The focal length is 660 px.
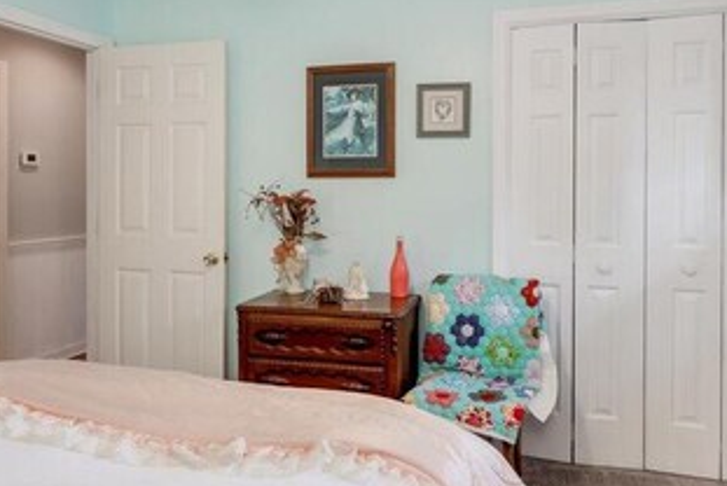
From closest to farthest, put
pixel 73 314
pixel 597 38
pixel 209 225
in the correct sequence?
pixel 597 38
pixel 209 225
pixel 73 314

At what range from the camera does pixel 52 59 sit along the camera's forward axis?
15.2ft

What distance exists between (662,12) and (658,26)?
62mm

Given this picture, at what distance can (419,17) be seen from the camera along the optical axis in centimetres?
319

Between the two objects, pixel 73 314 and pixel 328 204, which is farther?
pixel 73 314

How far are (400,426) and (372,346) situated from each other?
1349 mm

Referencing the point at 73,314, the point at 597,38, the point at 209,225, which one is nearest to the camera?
the point at 597,38

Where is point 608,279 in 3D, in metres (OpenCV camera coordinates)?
(1.12, 0.15, 3.06)

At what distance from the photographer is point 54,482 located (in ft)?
4.34

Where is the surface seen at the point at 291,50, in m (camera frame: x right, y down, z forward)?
(-0.38, -1.03, 3.41)

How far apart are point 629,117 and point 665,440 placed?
1.46 metres

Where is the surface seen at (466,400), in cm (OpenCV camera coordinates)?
(40, 60, 262)

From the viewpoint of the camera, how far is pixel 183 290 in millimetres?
3574

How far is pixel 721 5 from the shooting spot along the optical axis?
2.78 metres

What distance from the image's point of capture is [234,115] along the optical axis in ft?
11.6

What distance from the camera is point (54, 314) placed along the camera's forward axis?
4783mm

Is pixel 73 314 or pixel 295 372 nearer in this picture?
pixel 295 372

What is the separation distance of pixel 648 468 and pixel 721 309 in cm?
79

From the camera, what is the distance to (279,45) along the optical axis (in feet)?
11.2

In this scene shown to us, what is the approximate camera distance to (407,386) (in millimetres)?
3063

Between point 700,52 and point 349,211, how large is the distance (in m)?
1.77

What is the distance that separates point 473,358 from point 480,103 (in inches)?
47.0
